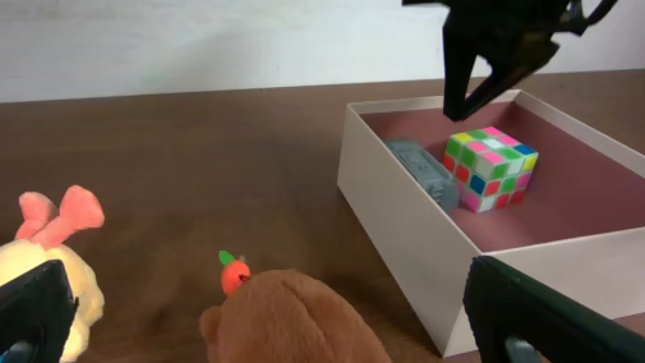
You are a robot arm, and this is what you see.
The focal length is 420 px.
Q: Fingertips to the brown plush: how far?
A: 10.6cm.
